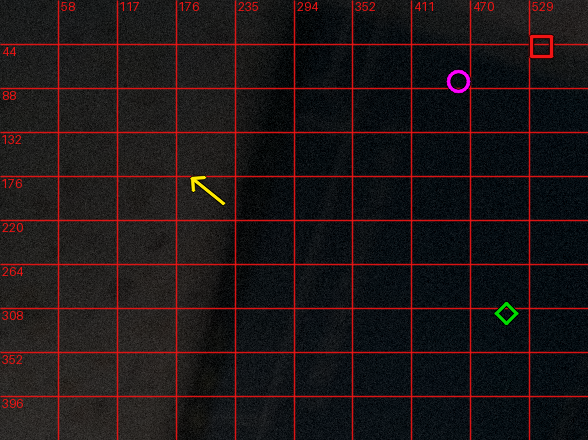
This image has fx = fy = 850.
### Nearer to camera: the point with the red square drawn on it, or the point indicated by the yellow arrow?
the point indicated by the yellow arrow

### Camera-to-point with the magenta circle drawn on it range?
13.7 cm

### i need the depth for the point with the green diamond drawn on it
15.5 cm

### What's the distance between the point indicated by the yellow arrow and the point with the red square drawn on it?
7.2 cm

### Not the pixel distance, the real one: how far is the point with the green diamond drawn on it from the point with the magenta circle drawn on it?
4.5 cm

